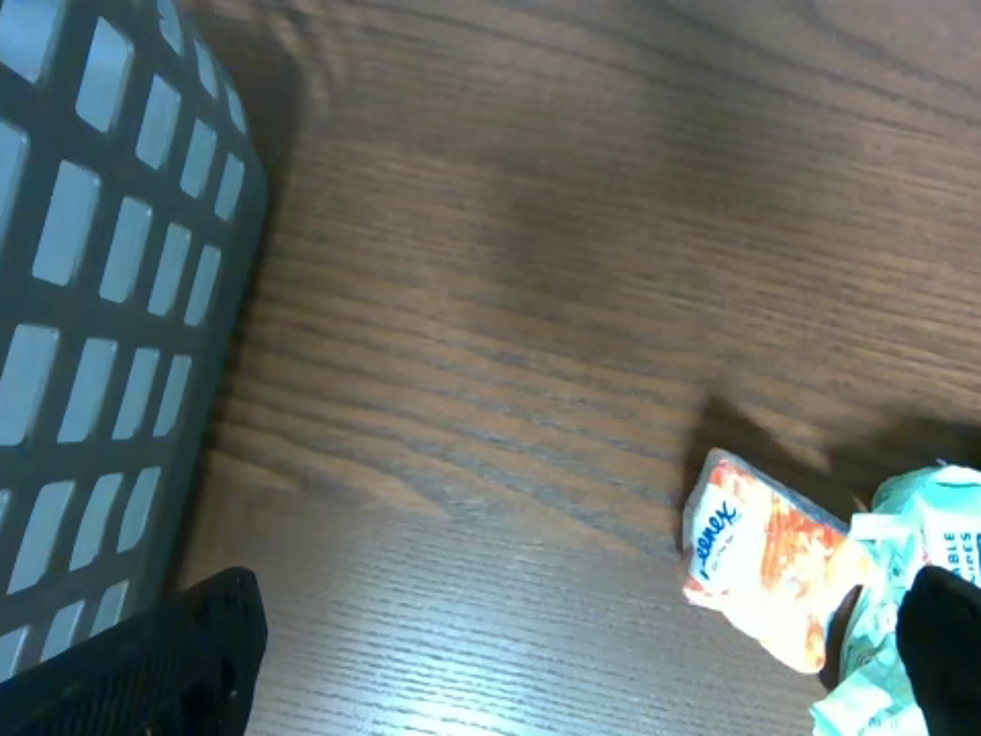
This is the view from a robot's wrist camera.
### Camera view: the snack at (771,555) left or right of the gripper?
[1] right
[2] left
1

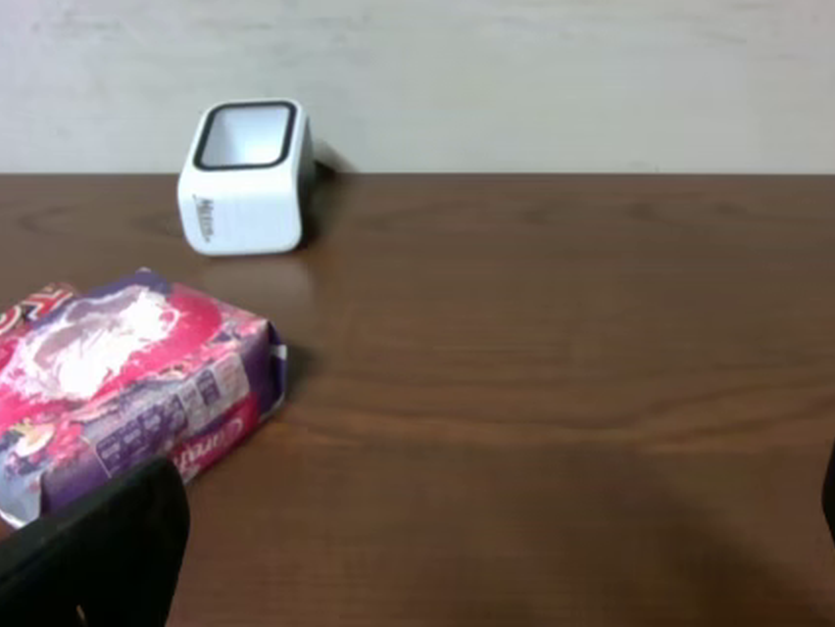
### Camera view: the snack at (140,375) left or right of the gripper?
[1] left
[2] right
1

